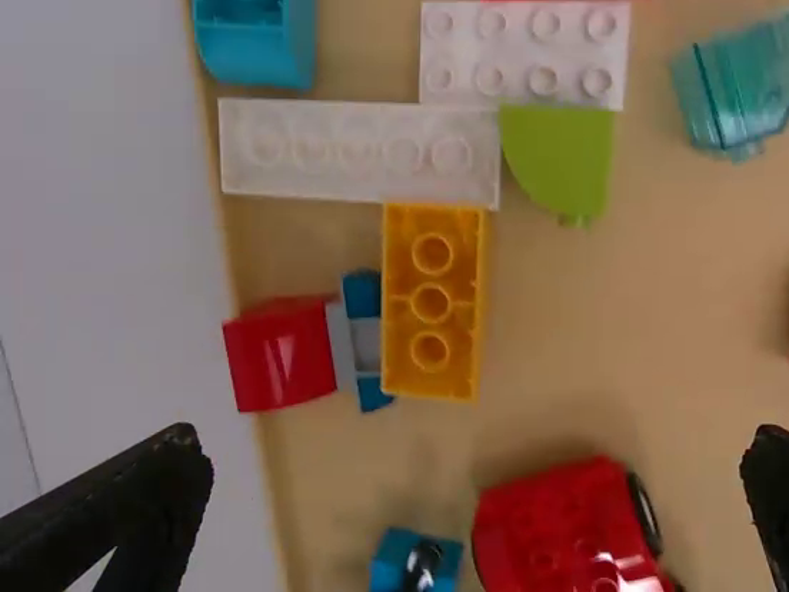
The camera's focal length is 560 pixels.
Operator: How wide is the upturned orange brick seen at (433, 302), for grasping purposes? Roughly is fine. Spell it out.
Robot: Thirty-three millimetres
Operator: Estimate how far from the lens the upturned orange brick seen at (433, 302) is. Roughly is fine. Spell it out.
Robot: One hundred eighty-five millimetres
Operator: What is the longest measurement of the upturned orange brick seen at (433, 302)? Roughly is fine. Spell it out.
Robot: Sixty-three millimetres
